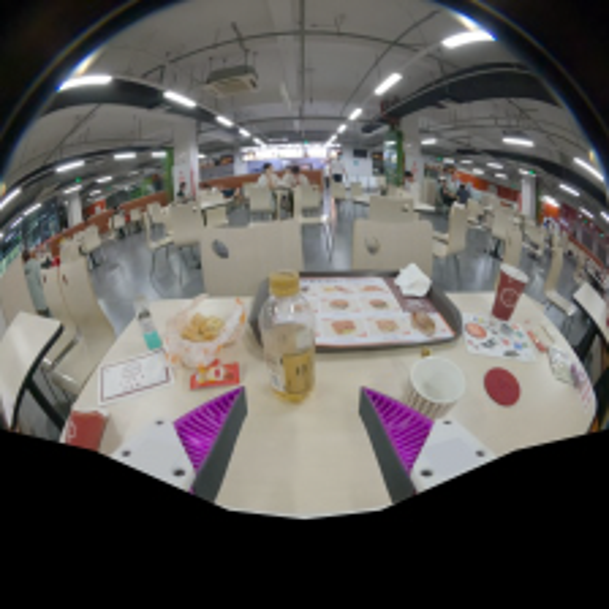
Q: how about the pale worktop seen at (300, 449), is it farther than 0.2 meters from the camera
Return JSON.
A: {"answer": true}
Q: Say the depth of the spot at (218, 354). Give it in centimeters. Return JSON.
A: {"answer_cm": 38.6}
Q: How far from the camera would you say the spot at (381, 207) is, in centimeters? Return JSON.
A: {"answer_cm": 156.2}
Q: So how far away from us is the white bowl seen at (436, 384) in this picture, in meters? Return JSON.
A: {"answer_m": 0.292}
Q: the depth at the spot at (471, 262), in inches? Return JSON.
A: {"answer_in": 118.9}
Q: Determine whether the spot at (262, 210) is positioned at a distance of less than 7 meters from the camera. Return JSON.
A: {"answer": true}
